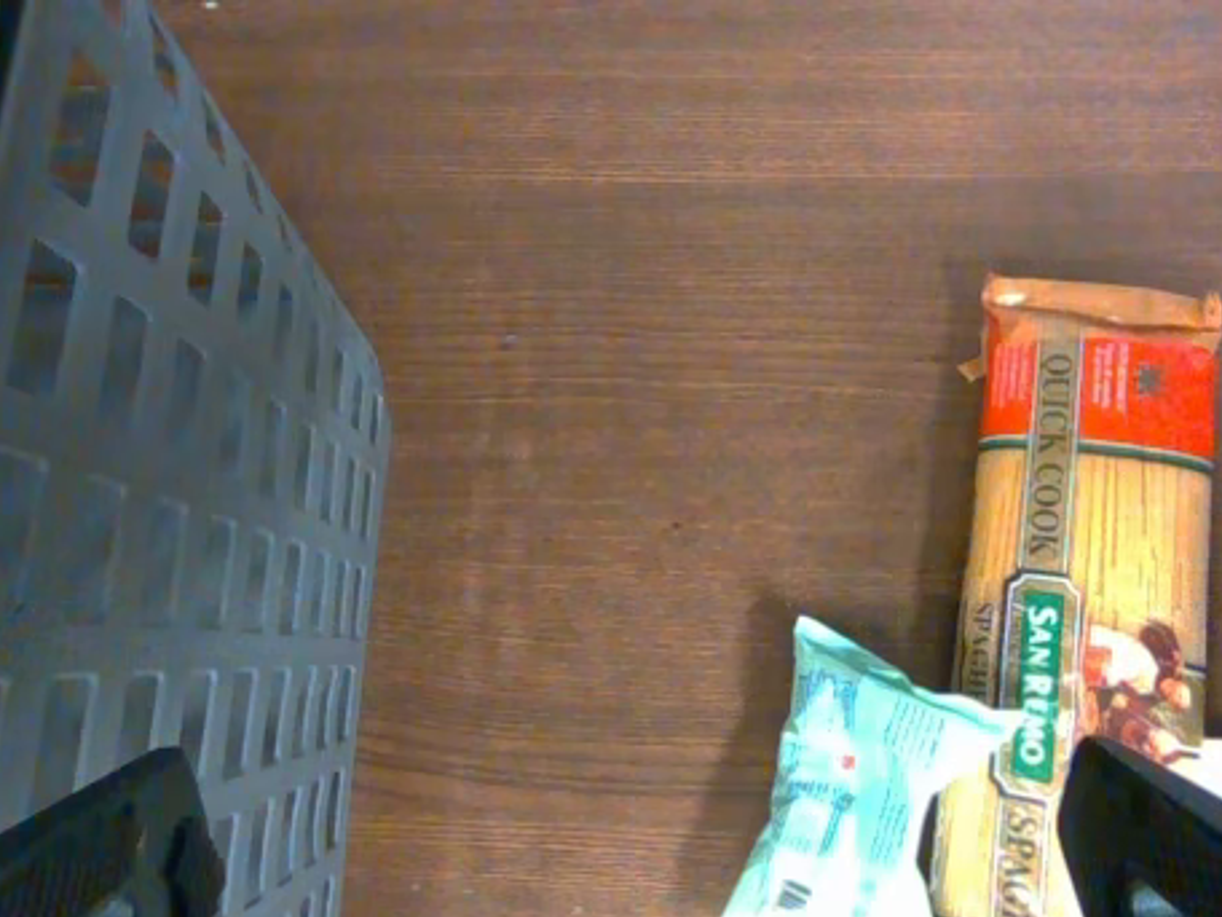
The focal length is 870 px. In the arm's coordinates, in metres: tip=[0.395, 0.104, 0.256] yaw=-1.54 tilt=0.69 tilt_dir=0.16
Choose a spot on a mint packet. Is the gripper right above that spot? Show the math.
Mint packet: pixel (883, 738)
Where the gripper would land: (703, 718)
Error right in the image ≈ 0.065 m
Error up in the image ≈ -0.005 m
Image right, in the arm's axes = (cos(yaw), sin(yaw)) = (cos(-1.54), sin(-1.54)) = (0.031, -1.000)
Image up, in the arm's axes = (-sin(yaw), cos(yaw)) = (1.000, 0.031)
Move = error right · image right + error up · image up = 0.065 · (0.031, -1.000) + (-0.005) · (1.000, 0.031) = (-0.003, -0.065) m
Goal = tip + move = (0.395, 0.104) + (-0.003, -0.065) = (0.392, 0.039) m
Distance to move = √((-0.003)² + (-0.065)²) = 0.065 m
Lined up (within 0.02 m)? 0.065 ≥ 0.02, so no
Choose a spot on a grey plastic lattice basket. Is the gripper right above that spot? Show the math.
Grey plastic lattice basket: pixel (132, 591)
Where the gripper would land: (703, 718)
Error right in the image ≈ -0.109 m
Error up in the image ≈ 0.029 m
Image right, in the arm's axes = (cos(yaw), sin(yaw)) = (cos(-1.54), sin(-1.54)) = (0.031, -1.000)
Image up, in the arm's axes = (-sin(yaw), cos(yaw)) = (1.000, 0.031)
Move = error right · image right + error up · image up = -0.109 · (0.031, -1.000) + 0.029 · (1.000, 0.031) = (0.026, 0.110) m
Goal = tip + move = (0.395, 0.104) + (0.026, 0.110) = (0.421, 0.214) m
Distance to move = √(0.026² + 0.110²) = 0.113 m
Lined up (within 0.02 m)? 0.113 ≥ 0.02, so no
